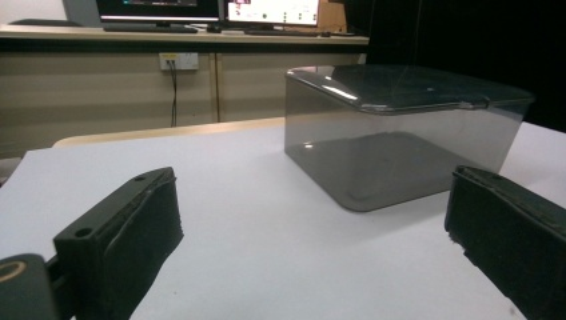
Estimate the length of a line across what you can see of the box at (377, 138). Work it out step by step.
Real span ≈ 25.5 cm
Opposite edges: (285, 138), (513, 138)
Span in pixels = 513 - 285 = 228 px
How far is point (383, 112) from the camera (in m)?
0.226
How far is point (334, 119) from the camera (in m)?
0.265
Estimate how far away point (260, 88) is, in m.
1.618
